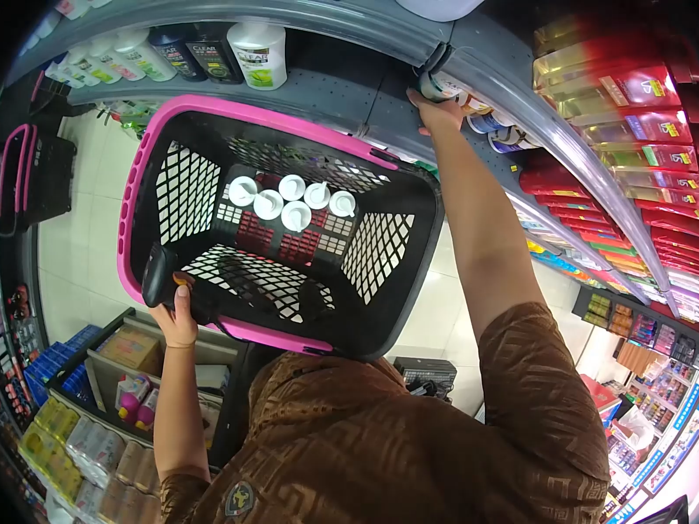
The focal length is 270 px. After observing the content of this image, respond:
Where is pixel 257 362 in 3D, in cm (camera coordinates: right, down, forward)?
(-26.7, 28.5, 70.1)

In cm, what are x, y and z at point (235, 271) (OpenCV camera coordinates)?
(-28.4, 2.1, 62.5)

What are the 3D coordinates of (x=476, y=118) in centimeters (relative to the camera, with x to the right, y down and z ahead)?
(28.6, -33.9, 50.9)

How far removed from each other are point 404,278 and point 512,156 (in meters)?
0.446

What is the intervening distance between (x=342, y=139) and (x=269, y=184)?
0.485 m

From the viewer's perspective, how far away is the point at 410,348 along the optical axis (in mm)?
1497

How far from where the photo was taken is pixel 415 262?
489 millimetres

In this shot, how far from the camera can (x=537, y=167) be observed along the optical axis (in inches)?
22.17

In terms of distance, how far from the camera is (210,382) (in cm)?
106.1

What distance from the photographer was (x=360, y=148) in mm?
404

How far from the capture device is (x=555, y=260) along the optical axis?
127.5 cm

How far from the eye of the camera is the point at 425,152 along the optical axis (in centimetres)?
56.1

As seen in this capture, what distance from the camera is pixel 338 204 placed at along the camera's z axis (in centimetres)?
65.0

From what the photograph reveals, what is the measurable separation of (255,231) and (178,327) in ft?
1.742

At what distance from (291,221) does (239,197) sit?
0.149 metres

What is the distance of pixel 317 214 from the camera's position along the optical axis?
0.857 metres

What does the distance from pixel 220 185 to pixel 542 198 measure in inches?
36.68

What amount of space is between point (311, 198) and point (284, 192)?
0.221ft
